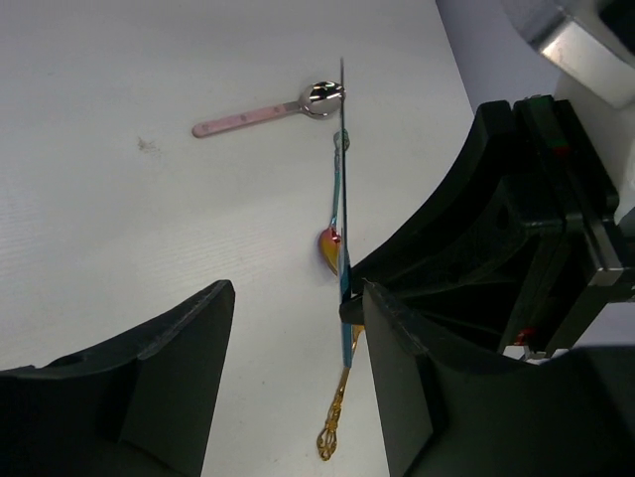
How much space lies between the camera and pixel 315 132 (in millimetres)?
476

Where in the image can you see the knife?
(344, 239)

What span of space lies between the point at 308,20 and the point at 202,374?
51.6 cm

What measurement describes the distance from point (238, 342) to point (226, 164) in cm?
17.7

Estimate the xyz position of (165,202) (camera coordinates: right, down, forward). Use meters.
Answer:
(-0.134, -0.038, 0.350)

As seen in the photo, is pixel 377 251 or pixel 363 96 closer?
pixel 377 251

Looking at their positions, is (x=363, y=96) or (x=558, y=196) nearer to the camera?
(x=558, y=196)

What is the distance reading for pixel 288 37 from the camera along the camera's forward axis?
479mm

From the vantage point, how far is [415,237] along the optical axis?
0.174m

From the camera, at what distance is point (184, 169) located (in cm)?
36.6

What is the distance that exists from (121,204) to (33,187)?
62 millimetres

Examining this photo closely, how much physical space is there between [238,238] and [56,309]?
16.4 centimetres

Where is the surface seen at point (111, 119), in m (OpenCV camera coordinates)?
(-0.176, -0.109, 0.335)

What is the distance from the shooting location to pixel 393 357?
0.102m

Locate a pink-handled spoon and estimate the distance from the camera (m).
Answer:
(260, 111), 0.428 m

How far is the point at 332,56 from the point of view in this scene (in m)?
0.521

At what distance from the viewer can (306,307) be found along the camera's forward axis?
42.0cm

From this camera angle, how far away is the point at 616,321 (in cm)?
69.6

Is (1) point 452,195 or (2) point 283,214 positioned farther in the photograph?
(2) point 283,214
